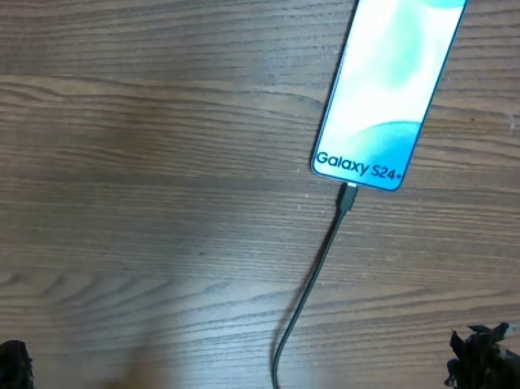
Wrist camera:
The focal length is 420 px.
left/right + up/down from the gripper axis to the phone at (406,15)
Right: 12.4 cm, then up: 7.1 cm

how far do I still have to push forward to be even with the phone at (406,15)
25.7 cm

